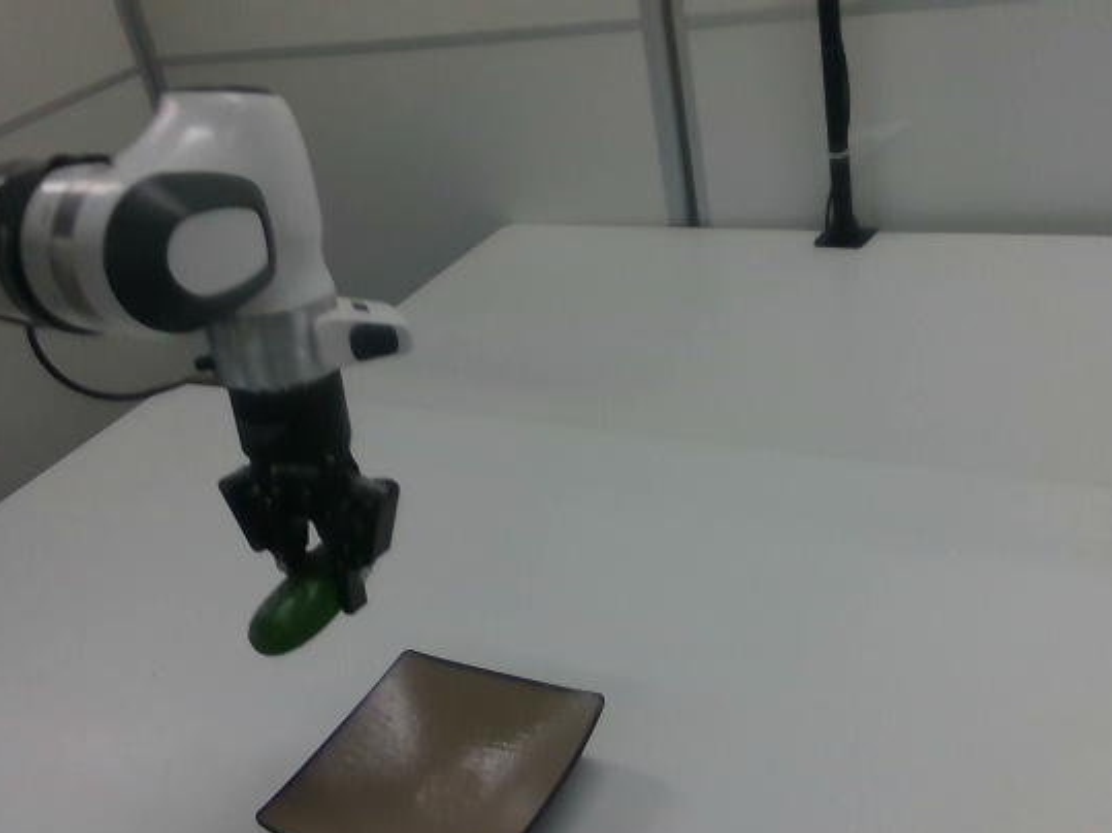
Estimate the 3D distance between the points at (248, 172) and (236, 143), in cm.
1.8
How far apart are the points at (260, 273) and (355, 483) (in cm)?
16.9
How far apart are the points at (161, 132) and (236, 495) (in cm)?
26.7
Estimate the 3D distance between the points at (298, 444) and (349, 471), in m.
0.046
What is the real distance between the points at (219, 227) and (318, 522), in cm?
22.9
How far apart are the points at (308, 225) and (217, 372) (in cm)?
11.3
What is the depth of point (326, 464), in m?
0.843
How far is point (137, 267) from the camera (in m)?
0.681
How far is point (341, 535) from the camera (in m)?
0.868
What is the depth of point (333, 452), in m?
0.838
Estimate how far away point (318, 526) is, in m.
0.861
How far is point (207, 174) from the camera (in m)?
0.719
